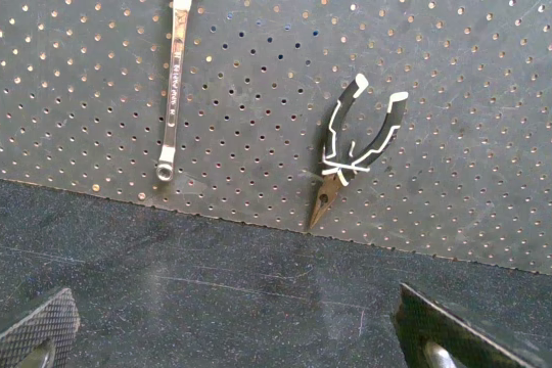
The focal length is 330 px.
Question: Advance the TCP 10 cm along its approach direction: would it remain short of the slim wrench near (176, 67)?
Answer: Yep

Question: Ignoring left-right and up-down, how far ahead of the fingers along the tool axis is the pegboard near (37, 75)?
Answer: Roughly 24.9 cm

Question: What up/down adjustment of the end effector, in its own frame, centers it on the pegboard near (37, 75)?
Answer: 2.7 cm up

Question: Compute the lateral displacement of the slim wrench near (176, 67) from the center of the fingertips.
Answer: 6.0 cm to the left

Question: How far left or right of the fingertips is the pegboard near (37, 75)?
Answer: 20.0 cm to the left

